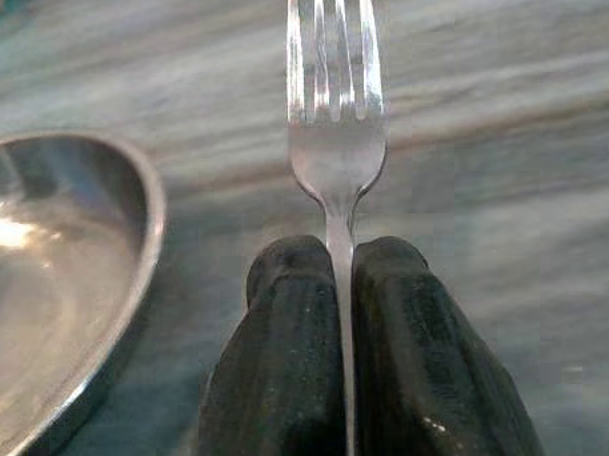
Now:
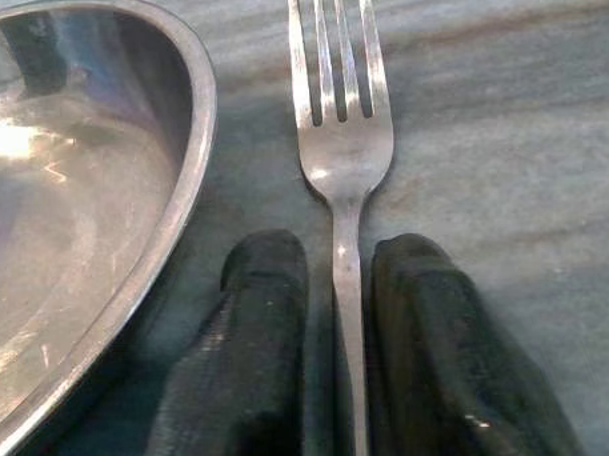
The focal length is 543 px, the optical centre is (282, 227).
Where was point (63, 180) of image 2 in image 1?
[49, 267]
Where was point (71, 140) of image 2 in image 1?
[56, 235]
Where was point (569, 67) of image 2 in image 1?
[426, 183]
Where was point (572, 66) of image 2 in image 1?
[428, 182]
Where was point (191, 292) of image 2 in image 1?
[145, 352]
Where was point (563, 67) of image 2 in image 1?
[421, 183]
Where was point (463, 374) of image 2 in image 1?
on the gripper
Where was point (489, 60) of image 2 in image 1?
hidden
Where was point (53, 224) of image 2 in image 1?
[41, 303]
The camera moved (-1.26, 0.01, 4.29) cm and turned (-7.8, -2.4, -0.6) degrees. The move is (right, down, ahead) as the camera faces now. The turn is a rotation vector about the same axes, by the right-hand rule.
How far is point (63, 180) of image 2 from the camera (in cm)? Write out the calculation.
Same point in image 1: (49, 267)
Lens distortion: small
With the camera's turn undone = (49, 267) rotated by (7.8, 2.4, 0.6) degrees = (76, 191)
Disparity in x = 76 - 63 = 13 px
Pixels from centre = 76 - 282 = -206 px
Depth = (focal length · move right - pixels from centre · move ahead) / disparity = (543 · (-1.26) - (-206) · 4.29) / 13 = (-684.18 - (-883.74)) / 13 = 199.56 / 13 = 15.4 cm
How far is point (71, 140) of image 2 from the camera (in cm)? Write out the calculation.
Same point in image 1: (56, 235)
Lens distortion: small
With the camera's turn undone = (56, 235) rotated by (7.8, 2.4, 0.6) degrees = (81, 159)
Disparity in y = 159 - 140 = 19 px
Pixels from centre = 159 - 227 = -68 px
Depth = (focal length · move down - pixels from centre · move ahead) / disparity = (543 · 0.01 - (-68) · 4.29) / 19 = (5.43 - (-291.72)) / 19 = 297.15 / 19 = 15.6 cm
